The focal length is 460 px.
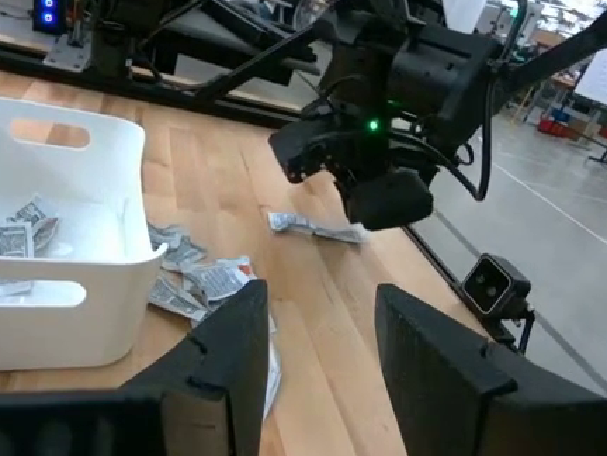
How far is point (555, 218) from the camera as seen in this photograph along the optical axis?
3.66m

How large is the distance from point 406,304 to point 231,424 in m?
0.04

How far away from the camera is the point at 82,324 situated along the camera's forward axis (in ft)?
0.76

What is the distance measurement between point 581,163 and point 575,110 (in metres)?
1.01

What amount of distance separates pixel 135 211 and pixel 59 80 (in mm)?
416

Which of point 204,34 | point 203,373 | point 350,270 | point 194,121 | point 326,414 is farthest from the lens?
point 204,34

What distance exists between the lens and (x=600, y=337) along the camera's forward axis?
90.14 inches

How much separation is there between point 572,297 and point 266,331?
2.92m

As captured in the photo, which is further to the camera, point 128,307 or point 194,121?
point 194,121

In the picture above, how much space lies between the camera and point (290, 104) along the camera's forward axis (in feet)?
2.74

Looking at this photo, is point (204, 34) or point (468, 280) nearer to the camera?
point (468, 280)

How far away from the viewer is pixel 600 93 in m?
4.36

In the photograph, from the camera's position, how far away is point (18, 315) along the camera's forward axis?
21.5 centimetres

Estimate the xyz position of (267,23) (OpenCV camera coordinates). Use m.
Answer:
(-0.084, -0.473, 1.043)

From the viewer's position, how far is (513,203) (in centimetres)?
366.5

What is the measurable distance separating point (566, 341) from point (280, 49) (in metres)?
2.10

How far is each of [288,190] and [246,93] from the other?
0.32m

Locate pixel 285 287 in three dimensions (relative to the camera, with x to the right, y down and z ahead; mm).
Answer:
(-15, 50, 385)

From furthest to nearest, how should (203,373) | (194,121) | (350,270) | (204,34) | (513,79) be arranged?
(204,34)
(194,121)
(350,270)
(513,79)
(203,373)

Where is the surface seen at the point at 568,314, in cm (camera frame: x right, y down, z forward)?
(135.9, 44.5, 238.4)

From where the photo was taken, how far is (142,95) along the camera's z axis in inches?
25.97

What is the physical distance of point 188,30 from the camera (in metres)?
0.95

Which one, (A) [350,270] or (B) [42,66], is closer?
(A) [350,270]
